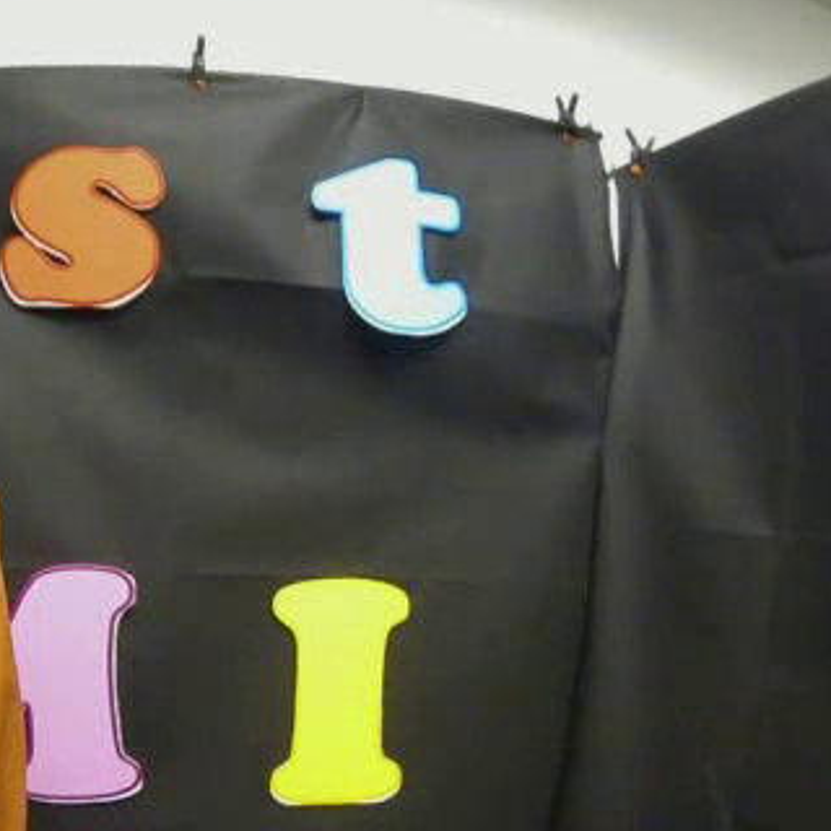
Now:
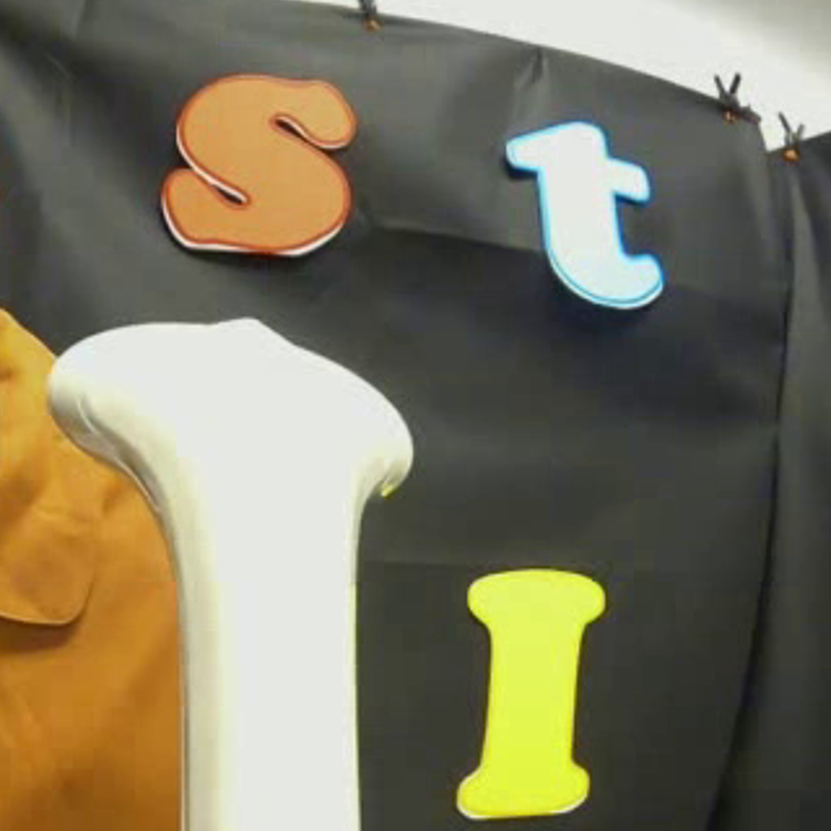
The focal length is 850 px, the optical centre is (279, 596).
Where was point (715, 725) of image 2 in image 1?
[536, 722]
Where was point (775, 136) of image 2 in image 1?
[618, 152]
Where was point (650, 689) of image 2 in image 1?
[469, 689]
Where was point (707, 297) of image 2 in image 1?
[517, 317]
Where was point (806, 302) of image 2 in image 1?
[637, 314]
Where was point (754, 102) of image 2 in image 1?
[594, 120]
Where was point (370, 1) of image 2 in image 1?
[200, 60]
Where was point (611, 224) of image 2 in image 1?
[416, 256]
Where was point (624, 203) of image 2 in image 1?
[432, 235]
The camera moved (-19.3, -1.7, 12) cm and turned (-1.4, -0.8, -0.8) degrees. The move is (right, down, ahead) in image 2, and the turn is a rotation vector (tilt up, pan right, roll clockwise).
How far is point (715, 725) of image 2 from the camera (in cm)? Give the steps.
In image 1: (536, 722)
Lens distortion: too large to triangulate
Depth ≈ 95.1 cm
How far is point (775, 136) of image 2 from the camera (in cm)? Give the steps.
In image 1: (618, 152)
Lens distortion: too large to triangulate
Depth ≈ 91.0 cm
